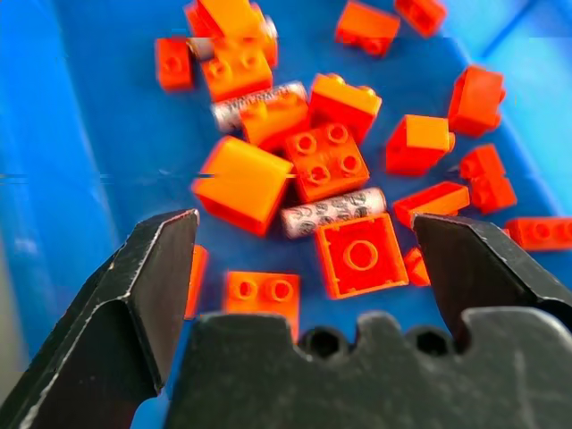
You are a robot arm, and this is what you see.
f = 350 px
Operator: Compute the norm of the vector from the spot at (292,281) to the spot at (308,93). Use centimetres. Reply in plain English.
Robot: In the real scene, the spot at (292,281) and the spot at (308,93) are separated by 9.9 centimetres, point to point.
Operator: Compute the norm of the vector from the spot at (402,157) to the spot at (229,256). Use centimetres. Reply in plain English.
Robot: In the real scene, the spot at (402,157) and the spot at (229,256) are separated by 9.0 centimetres, point to point.
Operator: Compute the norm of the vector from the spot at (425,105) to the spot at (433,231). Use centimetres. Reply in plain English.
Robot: In the real scene, the spot at (425,105) and the spot at (433,231) are separated by 11.6 centimetres, point to point.
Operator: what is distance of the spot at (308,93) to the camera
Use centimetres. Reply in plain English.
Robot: The camera is separated from the spot at (308,93) by 18.5 centimetres.
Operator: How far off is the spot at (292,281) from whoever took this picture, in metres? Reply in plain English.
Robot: The estimated depth of the spot at (292,281) from the camera is 0.150 metres.
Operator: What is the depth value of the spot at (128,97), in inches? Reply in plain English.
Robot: The depth of the spot at (128,97) is 7.0 inches.
